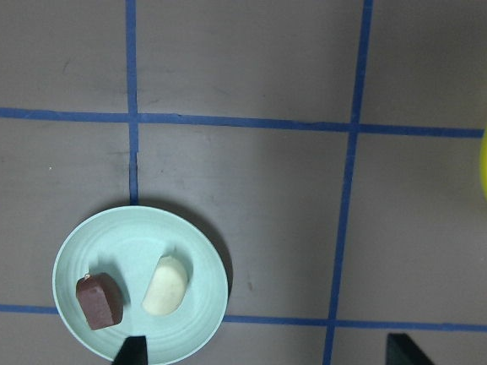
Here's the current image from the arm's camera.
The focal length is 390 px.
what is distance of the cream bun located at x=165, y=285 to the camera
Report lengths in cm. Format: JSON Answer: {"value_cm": 42.4}
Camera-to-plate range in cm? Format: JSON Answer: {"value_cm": 45.2}
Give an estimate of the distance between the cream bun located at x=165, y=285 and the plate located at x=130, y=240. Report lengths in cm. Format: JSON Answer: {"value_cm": 7.1}
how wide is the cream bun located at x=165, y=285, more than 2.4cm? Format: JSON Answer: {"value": true}
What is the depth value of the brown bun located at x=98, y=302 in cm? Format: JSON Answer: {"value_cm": 42.5}
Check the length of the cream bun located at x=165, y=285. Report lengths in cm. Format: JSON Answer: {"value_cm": 6.5}
